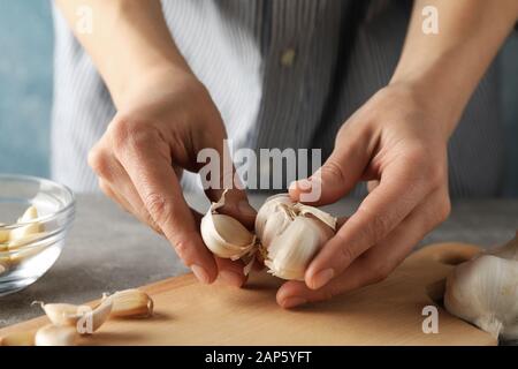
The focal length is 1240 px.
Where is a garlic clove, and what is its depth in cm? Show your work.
Position in the image: (77, 315)
Opposite edges: (33, 302), (108, 316)
Apparent size = √((108 − 33)² + (316 − 302)²) = 76 px
Real size ≈ 4.5 cm
Distance = focal length × real size / apparent size = 1240 × 4.5 / 76 = 73.4 cm
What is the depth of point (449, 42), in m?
0.862
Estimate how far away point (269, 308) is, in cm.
77.4
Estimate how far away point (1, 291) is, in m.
0.791
